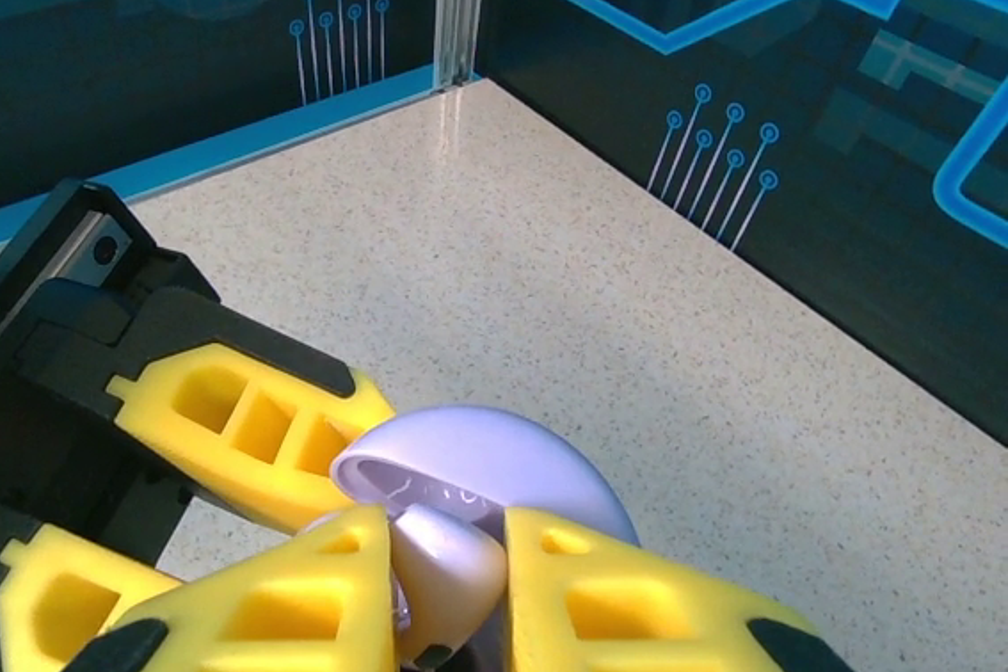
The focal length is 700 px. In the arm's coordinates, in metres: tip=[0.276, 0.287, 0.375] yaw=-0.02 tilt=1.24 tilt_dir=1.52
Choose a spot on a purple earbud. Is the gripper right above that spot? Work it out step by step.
Purple earbud: at (457, 573)
Going straight down, the gripper lands at: (452, 544)
Offset right in the image ≈ -0.001 m
Offset up in the image ≈ -0.007 m
Image right, in the arm's axes = (cos(yaw), sin(yaw)) = (cos(-0.02), sin(-0.02)) = (1.000, -0.020)
Image up, in the arm's axes = (-sin(yaw), cos(yaw)) = (0.020, 1.000)
Move = offset right × image right + offset up × image up = -0.001 × (1.000, -0.020) + (-0.007) × (0.020, 1.000) = (-0.001, -0.007) m
New position = tip + move = (0.276, 0.287) + (-0.001, -0.007) = (0.275, 0.280) m
Length of the move = √((-0.001)² + (-0.007)²) = 0.007 m
Lined up (within 0.02 m)? 0.007 < 0.02, so yes
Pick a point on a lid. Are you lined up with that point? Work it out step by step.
Lid: at (493, 466)
Going straight down, the gripper lands at: (452, 544)
Offset right in the image ≈ 0.005 m
Offset up in the image ≈ 0.008 m
Image right, in the arm's axes = (cos(yaw), sin(yaw)) = (cos(-0.02), sin(-0.02)) = (1.000, -0.020)
Image up, in the arm's axes = (-sin(yaw), cos(yaw)) = (0.020, 1.000)
Move = offset right × image right + offset up × image up = 0.005 × (1.000, -0.020) + 0.008 × (0.020, 1.000) = (0.005, 0.008) m
New position = tip + move = (0.276, 0.287) + (0.005, 0.008) = (0.281, 0.295) m
Length of the move = √(0.005² + 0.008²) = 0.009 m
Lined up (within 0.02 m)? 0.009 < 0.02, so yes
